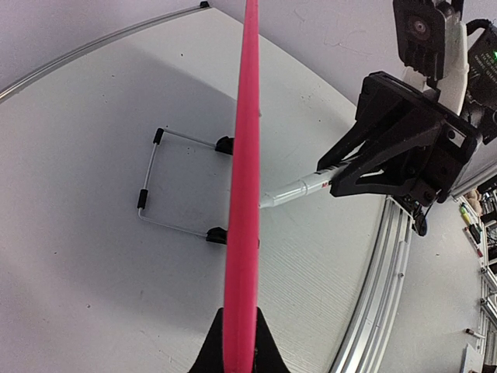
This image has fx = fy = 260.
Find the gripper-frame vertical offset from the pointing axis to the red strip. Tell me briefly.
The red strip is 52 millimetres up.
